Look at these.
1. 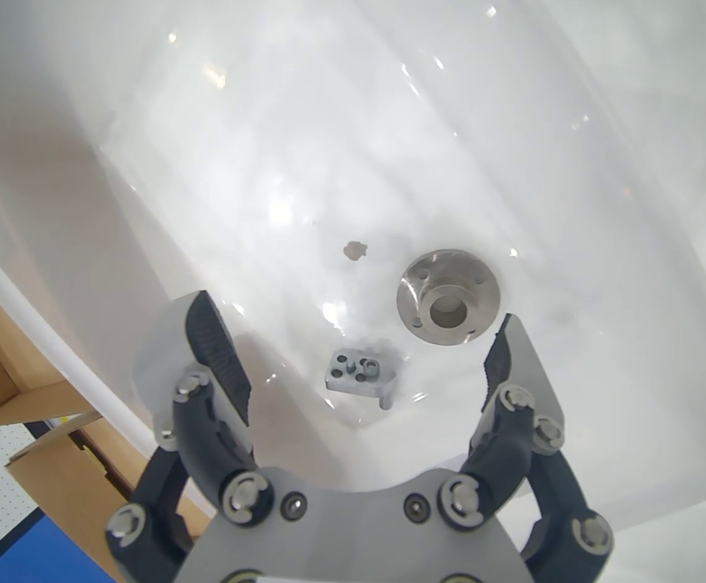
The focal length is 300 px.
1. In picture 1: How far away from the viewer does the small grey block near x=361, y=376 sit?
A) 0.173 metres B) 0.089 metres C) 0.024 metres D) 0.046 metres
A
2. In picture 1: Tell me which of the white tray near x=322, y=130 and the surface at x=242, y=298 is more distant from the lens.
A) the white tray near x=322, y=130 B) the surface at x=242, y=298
B
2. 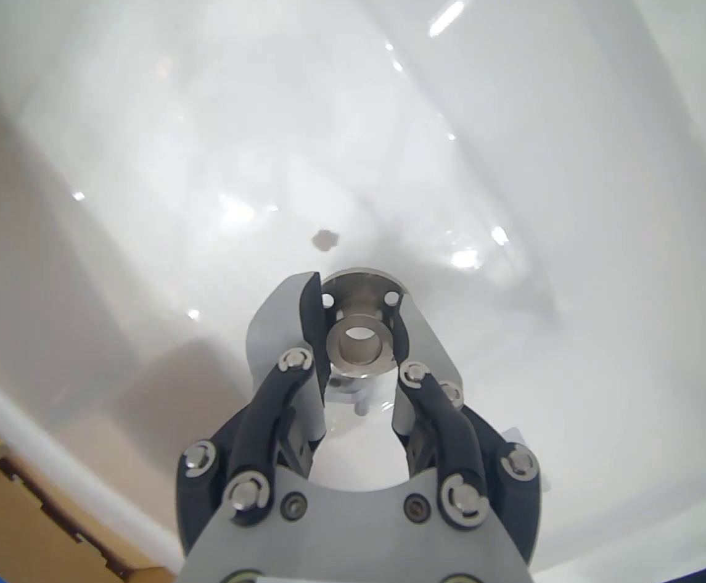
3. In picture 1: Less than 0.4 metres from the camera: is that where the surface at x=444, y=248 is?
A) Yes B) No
A
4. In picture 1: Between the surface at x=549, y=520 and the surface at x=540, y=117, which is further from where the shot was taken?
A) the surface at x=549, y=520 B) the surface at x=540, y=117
B
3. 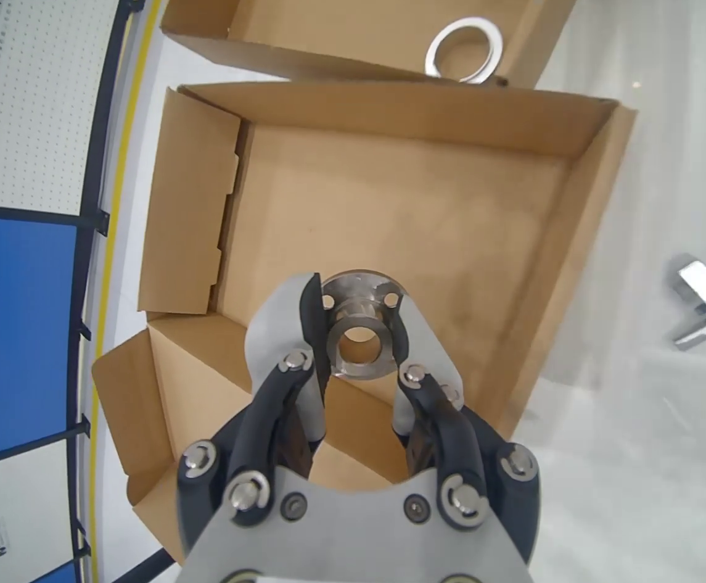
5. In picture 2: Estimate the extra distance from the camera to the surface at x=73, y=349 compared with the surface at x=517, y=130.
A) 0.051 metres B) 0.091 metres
A
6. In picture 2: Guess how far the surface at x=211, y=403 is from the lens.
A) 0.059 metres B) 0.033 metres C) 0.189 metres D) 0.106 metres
C
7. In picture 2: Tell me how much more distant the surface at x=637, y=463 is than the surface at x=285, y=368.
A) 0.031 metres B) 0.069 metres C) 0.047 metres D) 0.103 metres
D
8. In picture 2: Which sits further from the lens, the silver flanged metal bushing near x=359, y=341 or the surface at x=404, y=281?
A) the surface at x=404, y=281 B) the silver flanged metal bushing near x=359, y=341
A
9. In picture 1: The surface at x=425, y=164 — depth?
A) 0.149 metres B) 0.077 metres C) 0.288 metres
A
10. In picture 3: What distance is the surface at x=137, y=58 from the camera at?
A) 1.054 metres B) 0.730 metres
B
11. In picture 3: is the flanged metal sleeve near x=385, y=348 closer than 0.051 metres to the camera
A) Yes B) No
B
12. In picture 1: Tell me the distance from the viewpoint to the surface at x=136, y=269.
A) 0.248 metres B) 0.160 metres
B
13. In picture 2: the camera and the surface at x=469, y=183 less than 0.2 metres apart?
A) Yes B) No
A
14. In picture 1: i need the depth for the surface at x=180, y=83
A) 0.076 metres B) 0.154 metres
B
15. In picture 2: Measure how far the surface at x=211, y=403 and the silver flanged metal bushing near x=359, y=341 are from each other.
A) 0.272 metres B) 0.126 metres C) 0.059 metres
B
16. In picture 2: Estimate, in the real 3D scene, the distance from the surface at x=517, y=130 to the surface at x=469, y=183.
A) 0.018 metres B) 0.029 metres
B
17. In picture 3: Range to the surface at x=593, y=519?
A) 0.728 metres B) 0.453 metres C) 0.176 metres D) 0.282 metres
C
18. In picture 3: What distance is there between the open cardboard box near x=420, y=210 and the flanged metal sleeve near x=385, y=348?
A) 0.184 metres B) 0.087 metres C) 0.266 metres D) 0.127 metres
D
